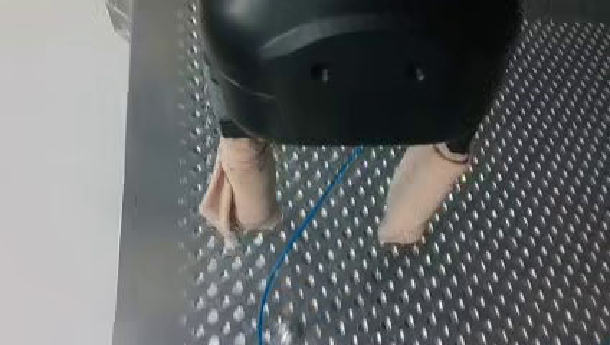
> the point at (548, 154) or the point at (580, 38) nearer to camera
The point at (548, 154)
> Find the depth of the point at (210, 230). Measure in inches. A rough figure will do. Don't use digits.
Fifteen inches
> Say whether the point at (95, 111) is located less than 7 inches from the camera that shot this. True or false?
False
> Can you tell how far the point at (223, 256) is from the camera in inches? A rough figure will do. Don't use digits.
Fifteen inches
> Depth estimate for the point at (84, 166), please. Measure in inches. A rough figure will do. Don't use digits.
Fifteen inches
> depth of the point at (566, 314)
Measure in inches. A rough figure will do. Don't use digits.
Fifteen inches
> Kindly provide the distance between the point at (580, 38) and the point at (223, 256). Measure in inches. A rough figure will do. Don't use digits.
Twenty-two inches
